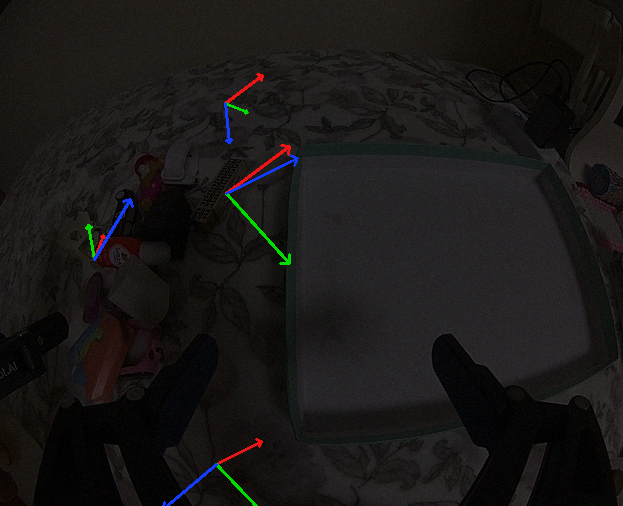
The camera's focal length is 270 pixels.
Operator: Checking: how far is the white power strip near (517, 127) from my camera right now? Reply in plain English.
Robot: The white power strip near (517, 127) lies at roughly 25 cm from the camera.
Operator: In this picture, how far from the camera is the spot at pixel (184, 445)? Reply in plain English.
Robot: The camera sees the spot at pixel (184, 445) at a depth of 15 cm.
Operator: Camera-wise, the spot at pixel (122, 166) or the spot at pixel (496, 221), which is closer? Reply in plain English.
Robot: Comparing the spot at pixel (122, 166) and the spot at pixel (496, 221), the smaller distance from the camera belongs to the spot at pixel (496, 221).
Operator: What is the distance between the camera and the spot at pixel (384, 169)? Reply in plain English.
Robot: The spot at pixel (384, 169) sits 25 cm from the camera.
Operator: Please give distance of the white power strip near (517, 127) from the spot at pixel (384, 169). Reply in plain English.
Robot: Straight-line distance, the white power strip near (517, 127) to the spot at pixel (384, 169): 21 cm.
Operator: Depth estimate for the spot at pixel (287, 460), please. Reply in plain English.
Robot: The depth of the spot at pixel (287, 460) is 14 cm.
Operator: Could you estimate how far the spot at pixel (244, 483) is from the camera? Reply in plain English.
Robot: Relative to the camera, the spot at pixel (244, 483) sits at a depth of 13 cm.
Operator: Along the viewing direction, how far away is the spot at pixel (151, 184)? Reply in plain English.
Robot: The image puts the spot at pixel (151, 184) at a depth of 23 cm.
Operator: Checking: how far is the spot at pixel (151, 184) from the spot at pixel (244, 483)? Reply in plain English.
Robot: Taking depth into account, the spot at pixel (151, 184) and the spot at pixel (244, 483) are 27 cm apart.
